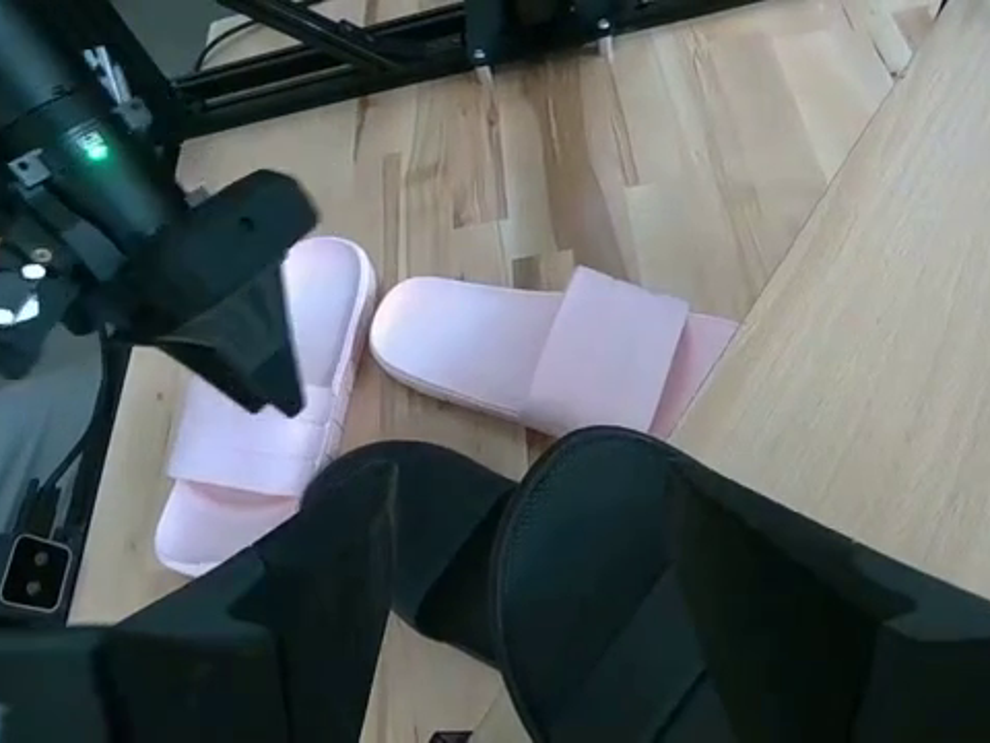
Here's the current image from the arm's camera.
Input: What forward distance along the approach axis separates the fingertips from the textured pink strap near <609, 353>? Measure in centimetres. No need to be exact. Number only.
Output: 26
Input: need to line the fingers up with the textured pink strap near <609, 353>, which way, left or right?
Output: right
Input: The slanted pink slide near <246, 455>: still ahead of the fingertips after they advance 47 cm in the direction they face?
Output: No
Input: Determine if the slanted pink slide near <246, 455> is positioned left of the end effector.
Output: Yes
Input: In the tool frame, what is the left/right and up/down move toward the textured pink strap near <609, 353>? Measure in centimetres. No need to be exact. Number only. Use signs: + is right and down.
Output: [6, 7]
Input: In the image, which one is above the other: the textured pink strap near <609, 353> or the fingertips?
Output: The textured pink strap near <609, 353>
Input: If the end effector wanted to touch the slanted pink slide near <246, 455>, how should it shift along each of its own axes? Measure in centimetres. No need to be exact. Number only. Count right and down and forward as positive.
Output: [-15, 13, 26]
